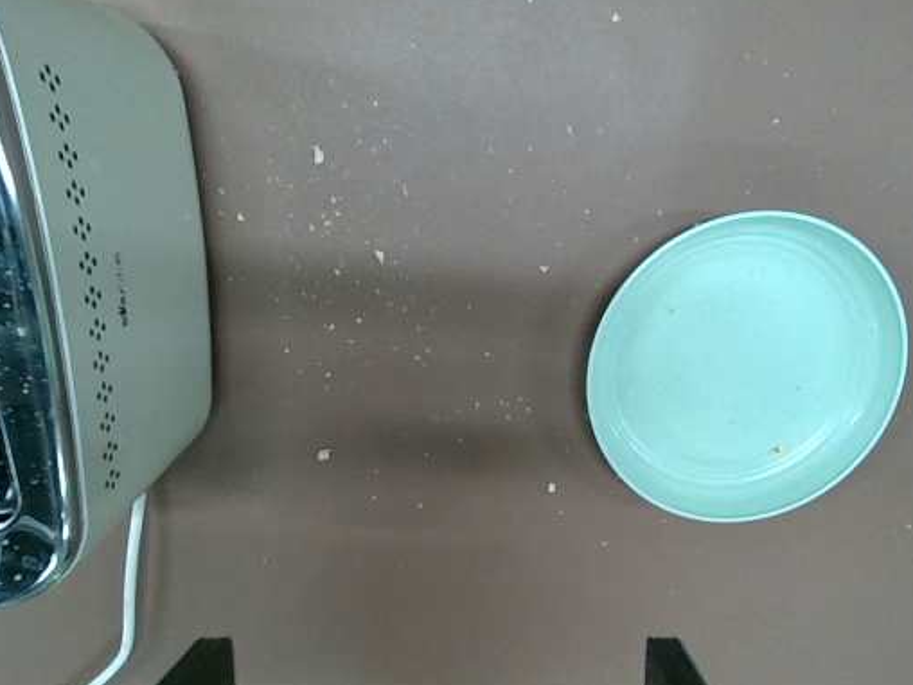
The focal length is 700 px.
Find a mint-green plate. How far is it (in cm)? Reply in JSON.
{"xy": [750, 358], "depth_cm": 44.1}
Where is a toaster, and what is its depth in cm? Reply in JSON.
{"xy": [58, 373], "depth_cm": 25.1}
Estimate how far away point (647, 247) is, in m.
0.420
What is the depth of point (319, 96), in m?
0.385
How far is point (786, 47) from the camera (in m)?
0.388
